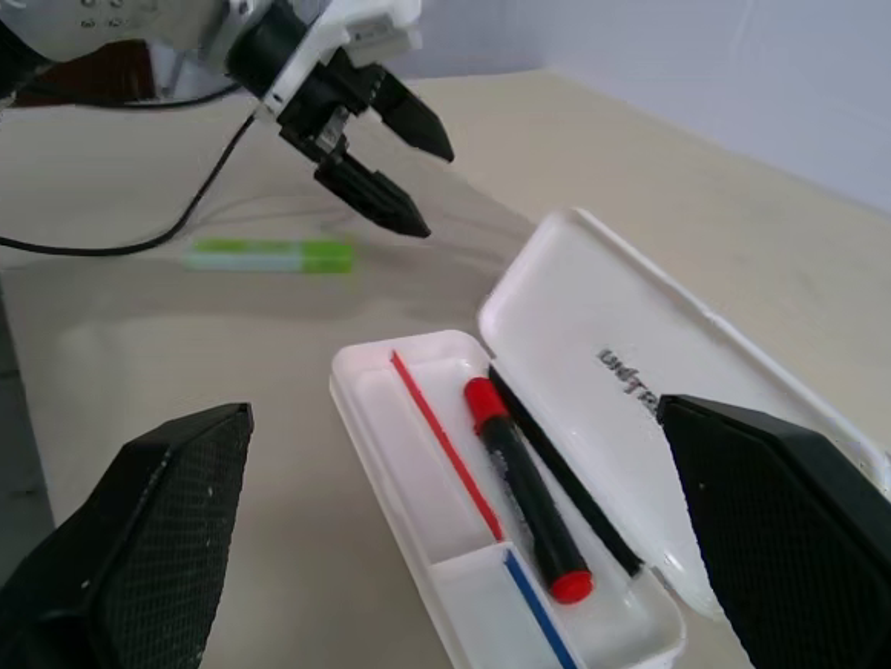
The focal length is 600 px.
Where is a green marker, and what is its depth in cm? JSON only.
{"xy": [267, 255], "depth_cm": 37.5}
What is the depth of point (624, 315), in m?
0.260
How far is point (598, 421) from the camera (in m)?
0.262
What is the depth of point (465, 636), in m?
0.212
